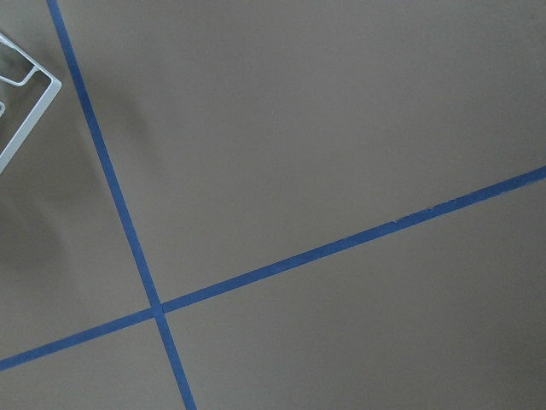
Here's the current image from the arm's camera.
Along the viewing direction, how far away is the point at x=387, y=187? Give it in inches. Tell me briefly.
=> Looking through the camera, the point at x=387, y=187 is about 13.9 in away.
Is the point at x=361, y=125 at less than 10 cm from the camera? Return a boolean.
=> False
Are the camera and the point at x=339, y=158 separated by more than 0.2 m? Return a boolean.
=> True
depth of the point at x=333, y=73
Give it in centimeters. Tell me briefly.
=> The point at x=333, y=73 lies at roughly 35.9 cm from the camera.
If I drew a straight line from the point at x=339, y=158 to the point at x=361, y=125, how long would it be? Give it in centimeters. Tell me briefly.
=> The distance separating the point at x=339, y=158 and the point at x=361, y=125 is roughly 3.4 cm.
